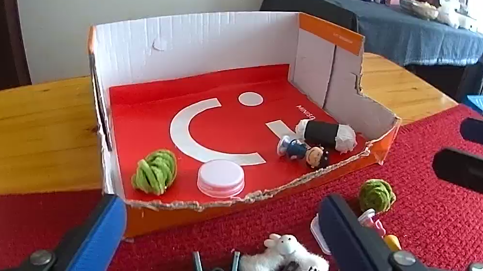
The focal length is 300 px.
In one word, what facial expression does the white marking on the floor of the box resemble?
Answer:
Smile
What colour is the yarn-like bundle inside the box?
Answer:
Green
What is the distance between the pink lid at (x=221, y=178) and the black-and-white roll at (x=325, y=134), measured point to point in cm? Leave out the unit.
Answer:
12.2
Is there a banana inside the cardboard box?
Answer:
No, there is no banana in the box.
